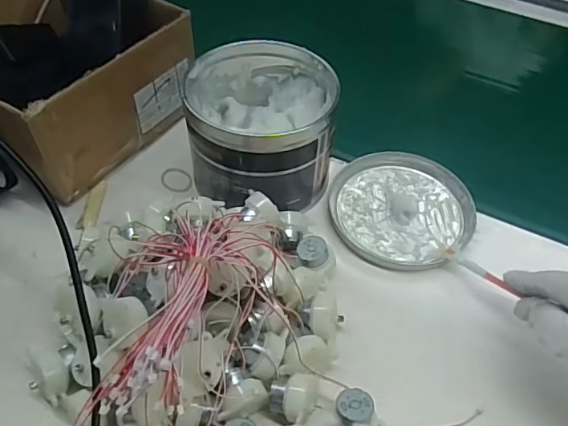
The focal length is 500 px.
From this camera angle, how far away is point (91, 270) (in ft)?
1.16

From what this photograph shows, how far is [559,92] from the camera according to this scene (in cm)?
145.8

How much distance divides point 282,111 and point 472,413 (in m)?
0.30

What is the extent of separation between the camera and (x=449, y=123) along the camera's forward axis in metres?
1.68

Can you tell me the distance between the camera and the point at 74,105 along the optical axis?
1.307 ft

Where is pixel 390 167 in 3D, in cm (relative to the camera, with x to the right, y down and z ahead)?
(10.5, -4.5, 49.1)

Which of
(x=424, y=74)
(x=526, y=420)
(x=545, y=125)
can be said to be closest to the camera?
(x=526, y=420)

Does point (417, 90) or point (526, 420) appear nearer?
point (526, 420)

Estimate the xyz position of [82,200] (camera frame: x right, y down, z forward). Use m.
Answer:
(-0.181, -0.011, 0.449)

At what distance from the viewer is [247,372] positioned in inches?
13.23

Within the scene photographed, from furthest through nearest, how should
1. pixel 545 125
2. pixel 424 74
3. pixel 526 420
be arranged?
pixel 424 74 → pixel 545 125 → pixel 526 420

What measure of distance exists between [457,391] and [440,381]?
1.4 centimetres

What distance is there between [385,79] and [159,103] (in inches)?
54.39

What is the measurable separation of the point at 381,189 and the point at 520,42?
128.1 cm

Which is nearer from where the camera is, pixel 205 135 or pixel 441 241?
pixel 205 135

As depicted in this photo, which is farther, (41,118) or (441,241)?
(441,241)

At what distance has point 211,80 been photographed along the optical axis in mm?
461

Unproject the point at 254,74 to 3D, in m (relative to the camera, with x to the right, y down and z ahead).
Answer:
(-0.028, -0.131, 0.475)

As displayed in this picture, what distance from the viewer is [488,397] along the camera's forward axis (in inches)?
13.72

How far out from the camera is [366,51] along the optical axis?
1.71 metres

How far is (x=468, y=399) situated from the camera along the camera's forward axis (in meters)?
0.35

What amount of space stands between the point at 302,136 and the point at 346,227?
9.2 centimetres

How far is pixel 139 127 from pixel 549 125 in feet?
4.60
